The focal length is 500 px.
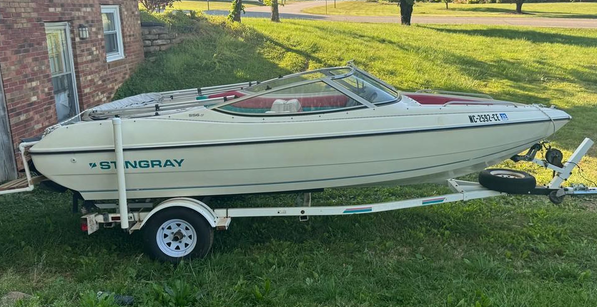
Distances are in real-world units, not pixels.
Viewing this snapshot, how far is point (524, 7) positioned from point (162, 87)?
33916 mm

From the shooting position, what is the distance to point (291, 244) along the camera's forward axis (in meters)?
5.13

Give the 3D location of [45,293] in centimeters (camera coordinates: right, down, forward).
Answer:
(-203, 113, 405)

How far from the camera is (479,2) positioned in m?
43.0

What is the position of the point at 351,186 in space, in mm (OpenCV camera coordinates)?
(539, 331, 5110)

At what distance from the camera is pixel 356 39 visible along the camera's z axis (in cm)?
1536

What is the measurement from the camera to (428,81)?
40.3 ft

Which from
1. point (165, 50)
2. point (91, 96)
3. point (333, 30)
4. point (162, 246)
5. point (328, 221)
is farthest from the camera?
point (333, 30)

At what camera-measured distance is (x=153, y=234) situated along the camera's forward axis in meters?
4.78

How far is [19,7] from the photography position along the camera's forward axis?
6973 mm

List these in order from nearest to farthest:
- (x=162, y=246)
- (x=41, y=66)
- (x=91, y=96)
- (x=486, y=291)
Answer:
(x=486, y=291) → (x=162, y=246) → (x=41, y=66) → (x=91, y=96)

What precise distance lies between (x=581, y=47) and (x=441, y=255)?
14.6 metres

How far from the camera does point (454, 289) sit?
4.12m

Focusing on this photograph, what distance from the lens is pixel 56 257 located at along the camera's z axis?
16.1 feet

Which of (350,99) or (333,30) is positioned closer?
(350,99)

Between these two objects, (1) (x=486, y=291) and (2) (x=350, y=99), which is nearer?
(1) (x=486, y=291)

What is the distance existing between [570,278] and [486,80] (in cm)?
933

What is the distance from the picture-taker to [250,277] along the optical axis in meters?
4.49

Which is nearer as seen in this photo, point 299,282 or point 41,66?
point 299,282

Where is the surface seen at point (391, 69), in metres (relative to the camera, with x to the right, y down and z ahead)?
(2.37, -2.16, 12.83)

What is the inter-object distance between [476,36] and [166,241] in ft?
50.0

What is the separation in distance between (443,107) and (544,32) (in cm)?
1596

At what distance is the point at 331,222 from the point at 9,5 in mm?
5183
